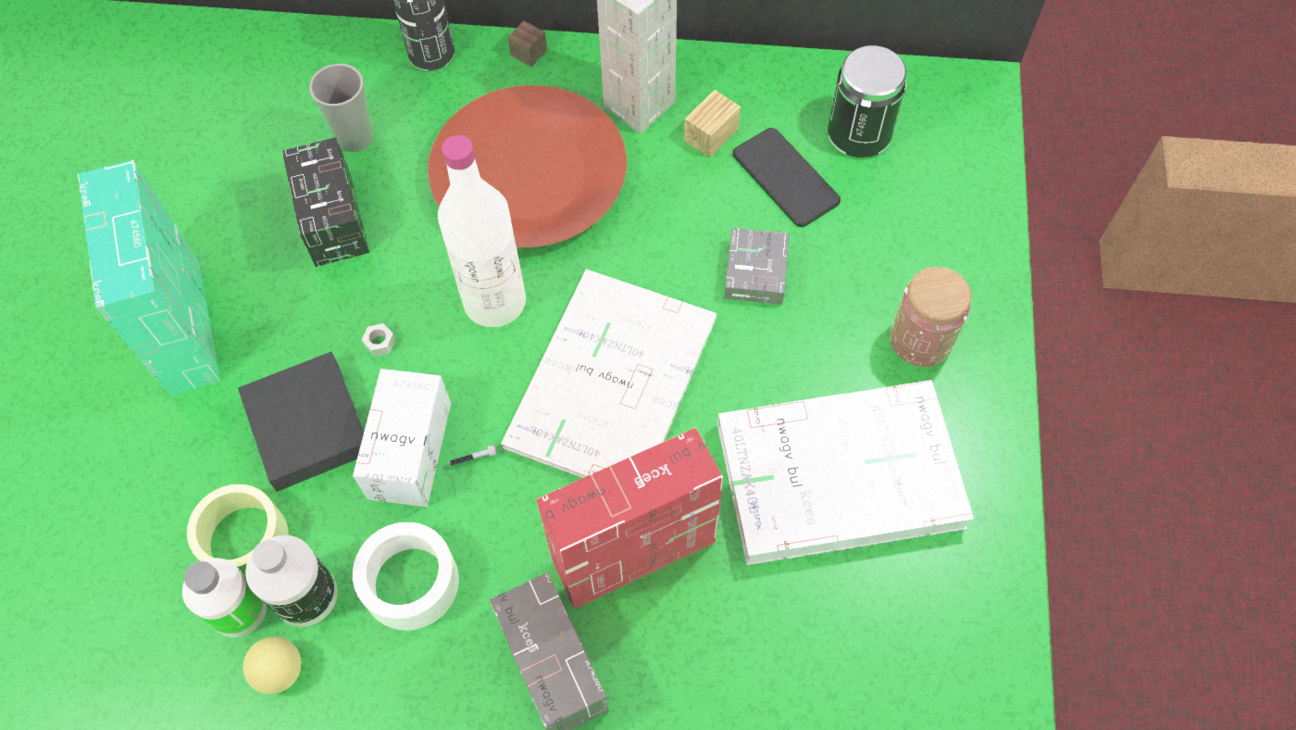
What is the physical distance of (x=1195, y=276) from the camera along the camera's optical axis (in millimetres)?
2375

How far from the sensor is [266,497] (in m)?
1.298

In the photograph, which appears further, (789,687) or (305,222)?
(305,222)

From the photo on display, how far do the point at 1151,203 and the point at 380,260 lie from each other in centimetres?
145.3

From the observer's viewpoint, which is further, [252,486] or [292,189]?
[292,189]

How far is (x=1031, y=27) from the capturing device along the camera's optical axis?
1.596 meters

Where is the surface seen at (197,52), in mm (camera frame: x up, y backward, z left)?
(424, -1640, 611)

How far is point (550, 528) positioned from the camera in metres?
1.126

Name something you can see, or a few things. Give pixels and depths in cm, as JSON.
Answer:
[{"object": "block", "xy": [712, 123], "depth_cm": 152.2}, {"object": "box", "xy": [303, 421], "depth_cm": 135.6}]

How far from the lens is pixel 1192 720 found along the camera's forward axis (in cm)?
206.4

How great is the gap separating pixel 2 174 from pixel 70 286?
20.8cm

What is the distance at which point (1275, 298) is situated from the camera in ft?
7.935

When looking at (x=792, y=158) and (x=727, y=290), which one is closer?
(x=727, y=290)

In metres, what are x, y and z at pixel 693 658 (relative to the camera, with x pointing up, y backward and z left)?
(-0.307, -1.265, -0.048)

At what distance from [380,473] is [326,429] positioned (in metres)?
0.111

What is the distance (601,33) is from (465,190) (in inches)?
13.60

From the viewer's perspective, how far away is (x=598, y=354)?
141.2 cm

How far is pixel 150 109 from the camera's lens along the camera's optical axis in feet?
5.237
